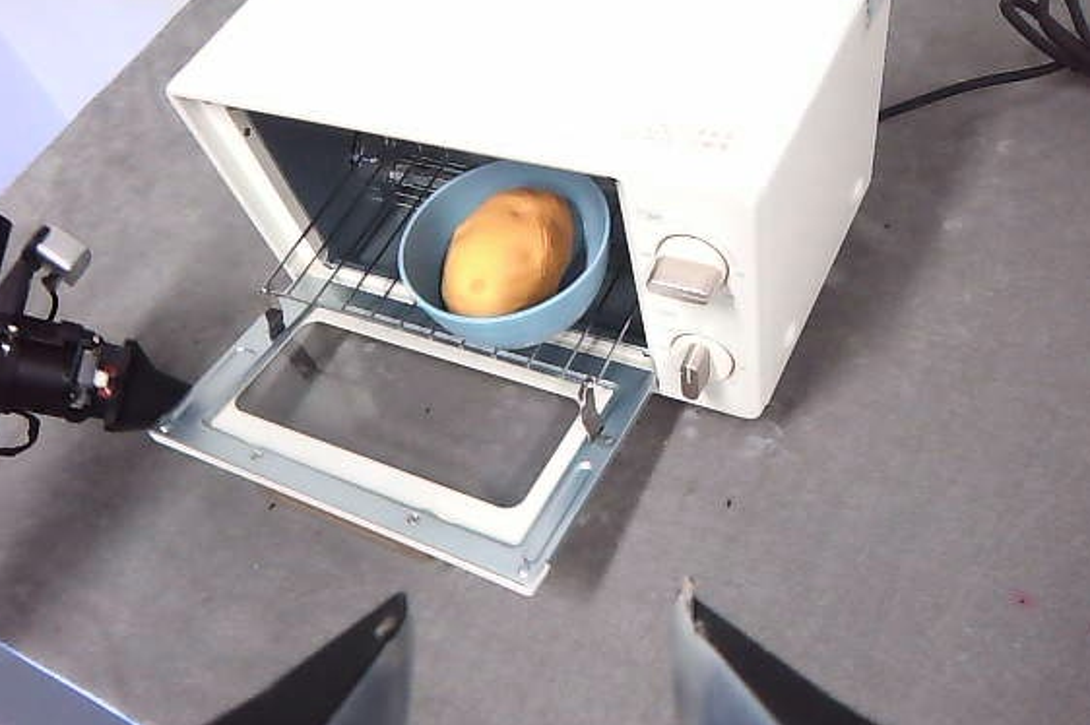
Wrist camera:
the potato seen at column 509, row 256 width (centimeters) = 7
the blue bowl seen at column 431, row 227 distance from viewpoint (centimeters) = 50
